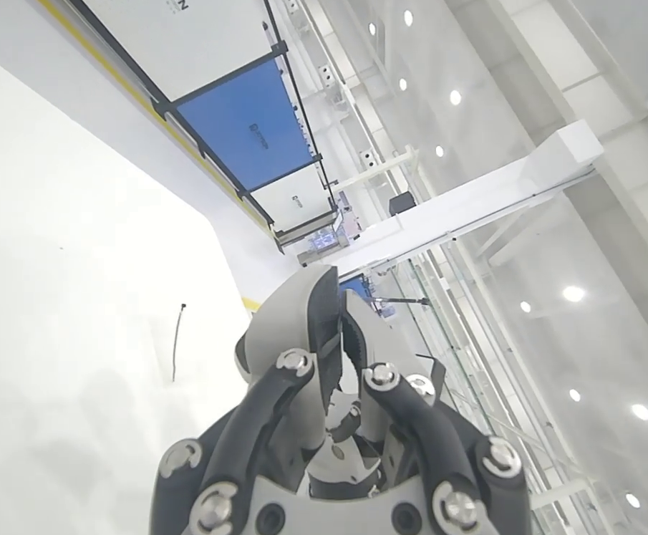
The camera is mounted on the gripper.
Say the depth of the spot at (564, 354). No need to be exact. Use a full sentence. The spot at (564, 354) has a depth from the camera of 351 cm.
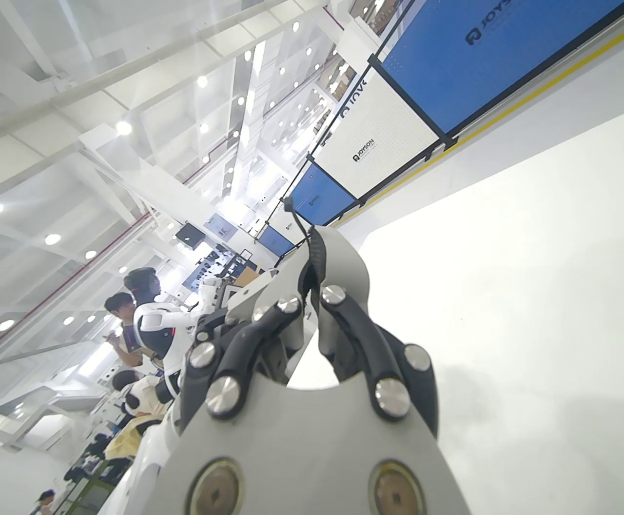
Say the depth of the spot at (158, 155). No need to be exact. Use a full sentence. The spot at (158, 155) has a depth from the camera of 598 cm.
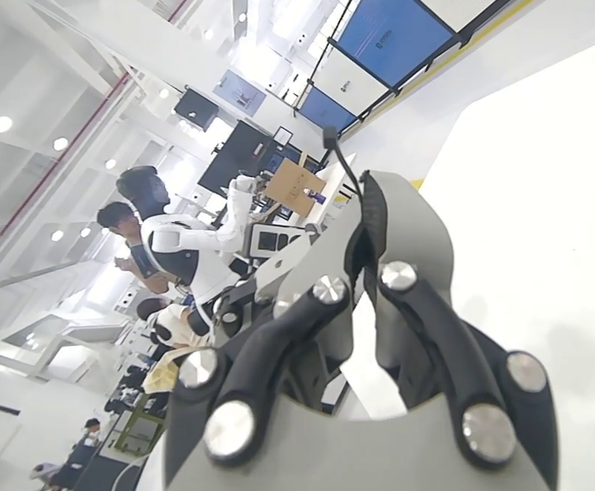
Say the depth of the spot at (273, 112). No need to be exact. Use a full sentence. The spot at (273, 112) has a depth from the camera of 503 cm.
